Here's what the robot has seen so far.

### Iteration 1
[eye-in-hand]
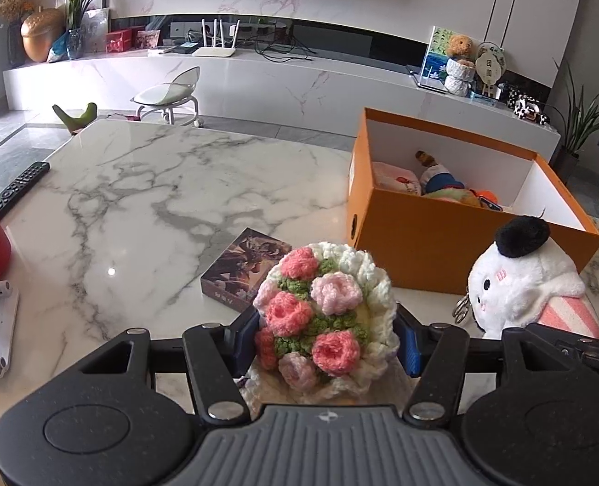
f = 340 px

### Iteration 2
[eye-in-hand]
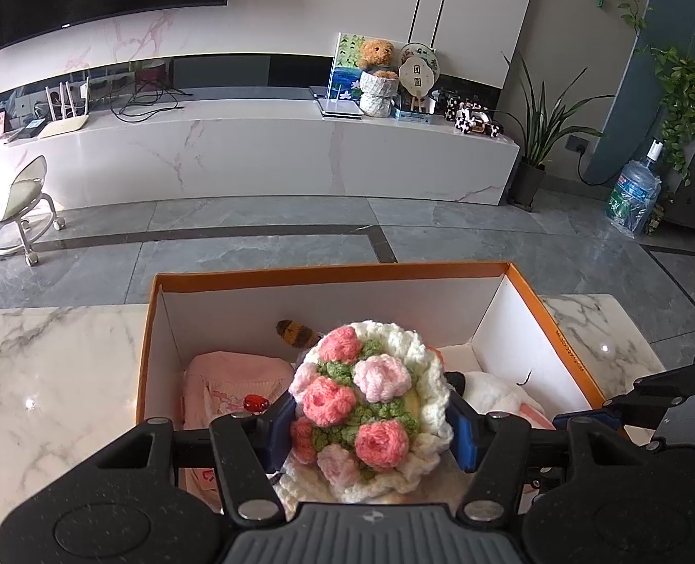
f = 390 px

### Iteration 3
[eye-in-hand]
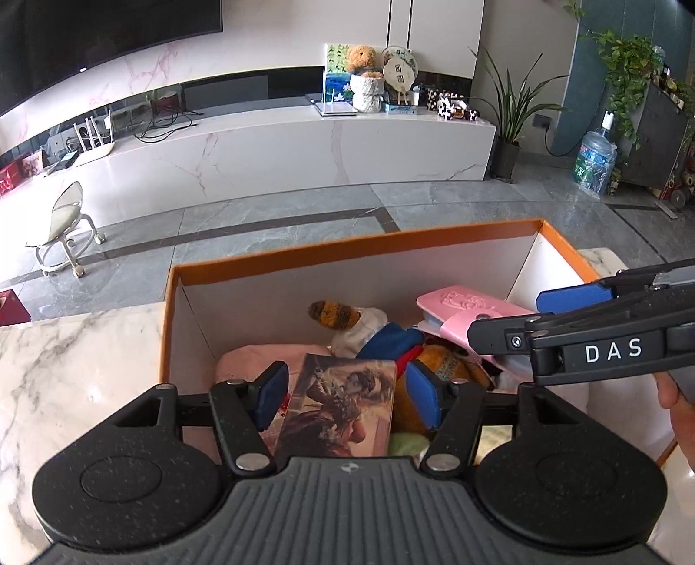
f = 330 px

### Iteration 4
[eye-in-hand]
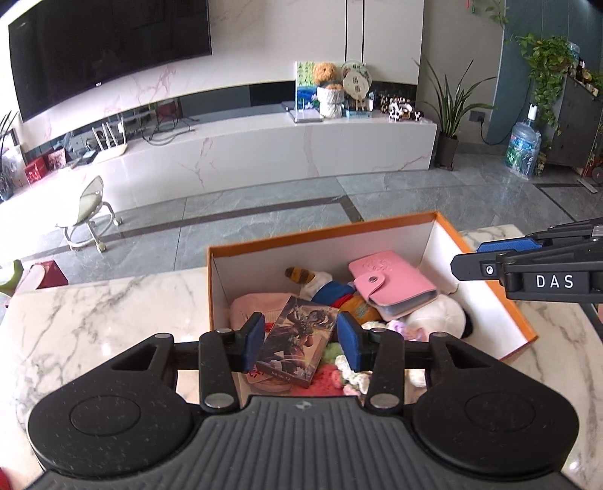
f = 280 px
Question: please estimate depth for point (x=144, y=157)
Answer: roughly 4 ft

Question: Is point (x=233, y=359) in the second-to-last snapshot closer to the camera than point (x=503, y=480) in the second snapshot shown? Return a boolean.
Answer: false

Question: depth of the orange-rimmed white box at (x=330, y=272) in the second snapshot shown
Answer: roughly 1 ft

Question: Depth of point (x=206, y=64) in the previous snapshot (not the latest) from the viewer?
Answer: roughly 3 ft

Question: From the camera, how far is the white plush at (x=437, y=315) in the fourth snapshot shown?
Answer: roughly 1 ft

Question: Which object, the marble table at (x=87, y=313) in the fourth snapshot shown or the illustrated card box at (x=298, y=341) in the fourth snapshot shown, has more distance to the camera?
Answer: the marble table

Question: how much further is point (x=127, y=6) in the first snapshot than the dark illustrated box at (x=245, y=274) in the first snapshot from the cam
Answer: roughly 4 ft

